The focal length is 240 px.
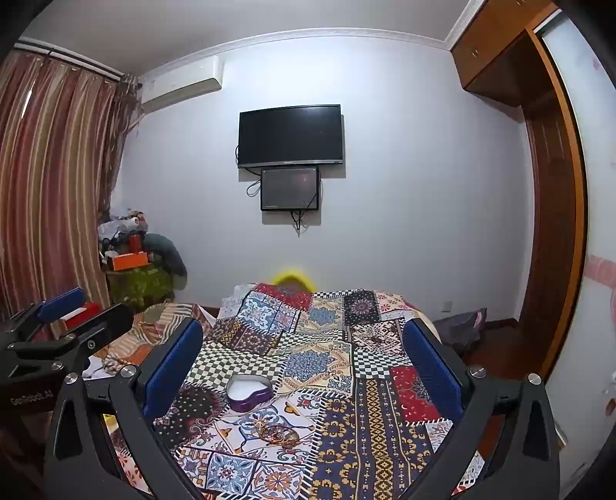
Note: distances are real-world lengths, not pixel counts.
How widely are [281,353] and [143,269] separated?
1385 millimetres

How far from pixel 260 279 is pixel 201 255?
1.704 ft

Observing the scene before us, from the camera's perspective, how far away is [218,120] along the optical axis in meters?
1.588

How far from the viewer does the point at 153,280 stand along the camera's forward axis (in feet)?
5.142

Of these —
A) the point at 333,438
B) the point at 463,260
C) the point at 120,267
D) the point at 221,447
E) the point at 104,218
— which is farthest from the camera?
the point at 104,218

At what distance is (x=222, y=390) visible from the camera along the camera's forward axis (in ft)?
1.525

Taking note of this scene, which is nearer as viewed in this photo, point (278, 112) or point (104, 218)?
point (278, 112)

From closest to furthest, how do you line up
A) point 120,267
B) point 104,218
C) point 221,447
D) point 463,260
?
point 221,447 → point 120,267 → point 463,260 → point 104,218

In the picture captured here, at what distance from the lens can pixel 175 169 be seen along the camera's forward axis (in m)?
1.702

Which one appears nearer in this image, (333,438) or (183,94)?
(333,438)

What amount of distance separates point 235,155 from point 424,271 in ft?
5.361

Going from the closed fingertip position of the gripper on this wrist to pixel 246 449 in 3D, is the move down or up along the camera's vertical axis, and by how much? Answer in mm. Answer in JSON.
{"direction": "down", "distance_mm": 240}

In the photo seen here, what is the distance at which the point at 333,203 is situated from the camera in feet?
5.202

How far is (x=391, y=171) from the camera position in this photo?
148.8 cm

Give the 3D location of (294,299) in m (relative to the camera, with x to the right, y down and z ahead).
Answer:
(-0.024, 0.195, 1.010)

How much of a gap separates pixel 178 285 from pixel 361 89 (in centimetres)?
216.5

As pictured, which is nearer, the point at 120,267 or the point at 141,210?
the point at 120,267

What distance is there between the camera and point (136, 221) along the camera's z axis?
154.4 centimetres

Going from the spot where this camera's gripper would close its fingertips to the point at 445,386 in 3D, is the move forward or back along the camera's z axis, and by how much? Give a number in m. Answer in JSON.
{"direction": "back", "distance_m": 0.058}

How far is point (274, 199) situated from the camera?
1568mm

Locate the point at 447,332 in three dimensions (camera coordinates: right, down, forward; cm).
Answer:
(101.3, 53.9, 134.2)

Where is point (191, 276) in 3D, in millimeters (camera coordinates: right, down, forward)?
(-900, 186, 1835)

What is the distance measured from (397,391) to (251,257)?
1.459 m

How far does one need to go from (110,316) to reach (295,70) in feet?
6.485

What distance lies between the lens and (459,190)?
1.424 metres

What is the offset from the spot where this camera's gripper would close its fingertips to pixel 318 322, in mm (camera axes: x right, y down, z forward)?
(68, 224, 757)

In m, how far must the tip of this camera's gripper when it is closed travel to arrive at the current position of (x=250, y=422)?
0.334
